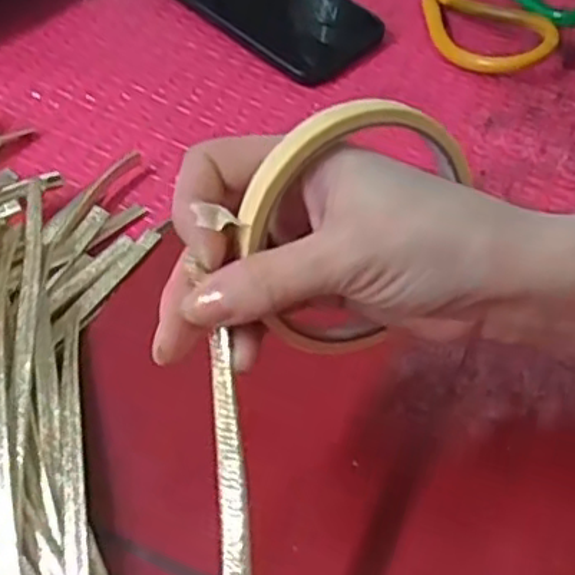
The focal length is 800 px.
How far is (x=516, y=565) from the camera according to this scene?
29.7 cm

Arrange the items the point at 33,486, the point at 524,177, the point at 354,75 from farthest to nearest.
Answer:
the point at 354,75
the point at 524,177
the point at 33,486

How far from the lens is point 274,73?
0.492 m

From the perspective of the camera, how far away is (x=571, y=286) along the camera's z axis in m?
0.242

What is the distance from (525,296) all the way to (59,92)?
1.105 feet

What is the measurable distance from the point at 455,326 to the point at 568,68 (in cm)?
30.9

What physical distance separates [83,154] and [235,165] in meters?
0.223

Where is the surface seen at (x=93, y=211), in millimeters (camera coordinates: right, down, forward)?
(-99, -39, 409)

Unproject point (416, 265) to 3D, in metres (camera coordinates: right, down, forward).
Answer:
(0.037, -0.006, 0.230)

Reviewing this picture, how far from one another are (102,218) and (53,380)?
10.7cm

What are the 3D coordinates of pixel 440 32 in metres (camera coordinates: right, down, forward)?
(0.099, -0.164, 0.513)

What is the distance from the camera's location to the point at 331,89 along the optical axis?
488mm

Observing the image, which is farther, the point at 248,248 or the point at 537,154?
the point at 537,154

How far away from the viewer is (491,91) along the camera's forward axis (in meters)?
0.487

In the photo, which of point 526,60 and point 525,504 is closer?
point 525,504

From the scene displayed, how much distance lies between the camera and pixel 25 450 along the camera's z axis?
0.304m

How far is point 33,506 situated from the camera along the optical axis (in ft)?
0.974

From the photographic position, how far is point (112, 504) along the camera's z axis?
0.307 m

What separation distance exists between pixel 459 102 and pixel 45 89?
0.820 feet

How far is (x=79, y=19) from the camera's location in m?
0.524

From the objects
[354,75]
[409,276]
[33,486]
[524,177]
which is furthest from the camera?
[354,75]

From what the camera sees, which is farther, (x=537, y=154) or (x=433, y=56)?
(x=433, y=56)

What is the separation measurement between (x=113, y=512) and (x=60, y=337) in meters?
0.089
